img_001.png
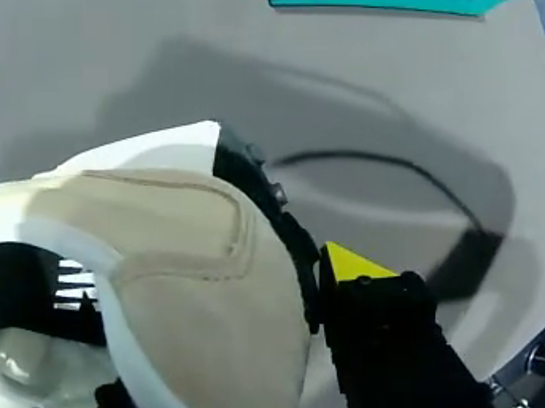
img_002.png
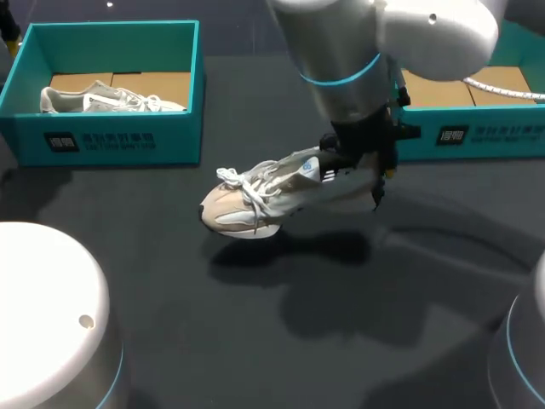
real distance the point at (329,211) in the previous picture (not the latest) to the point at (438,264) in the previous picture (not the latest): 17.1 cm
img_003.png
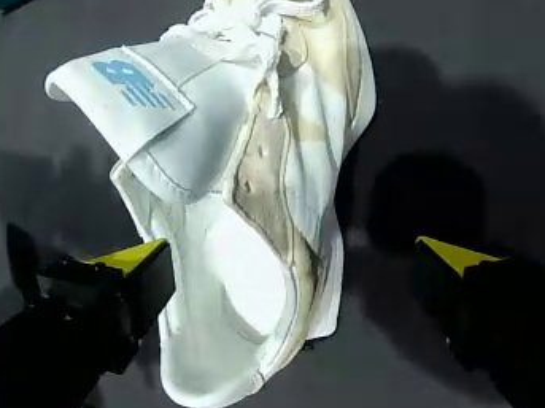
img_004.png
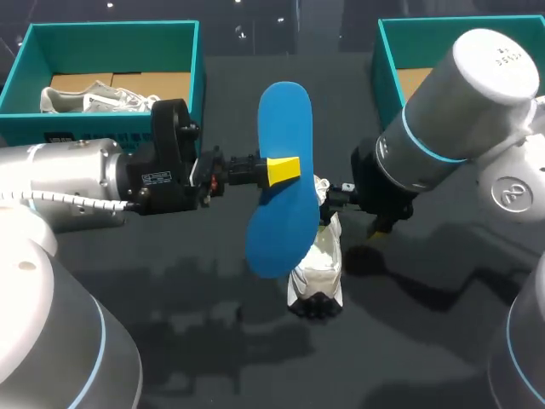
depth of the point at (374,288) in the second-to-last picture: 21.9 cm
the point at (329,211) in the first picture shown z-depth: 34.7 cm
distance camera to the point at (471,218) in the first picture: 40.4 cm
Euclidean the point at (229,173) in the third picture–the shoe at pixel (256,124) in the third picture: 2.3 cm
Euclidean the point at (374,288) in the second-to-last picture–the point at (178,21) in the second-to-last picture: 26.5 cm
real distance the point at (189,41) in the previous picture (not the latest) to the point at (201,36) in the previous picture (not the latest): 1.1 cm
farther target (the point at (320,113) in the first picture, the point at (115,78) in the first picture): The point at (320,113) in the first picture
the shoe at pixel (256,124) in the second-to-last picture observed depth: 12.4 cm
